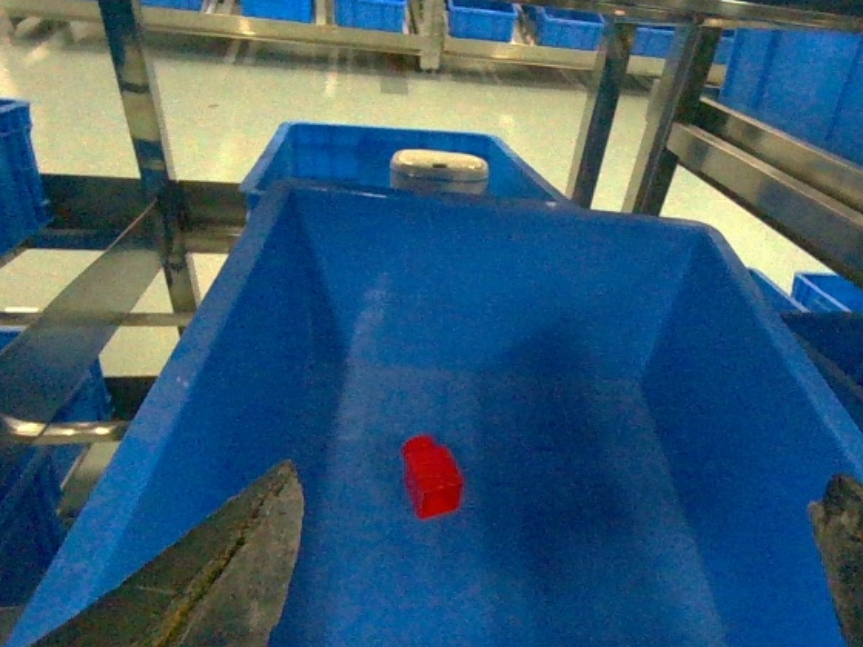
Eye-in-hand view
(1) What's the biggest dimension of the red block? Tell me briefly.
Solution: close to 6.3 centimetres
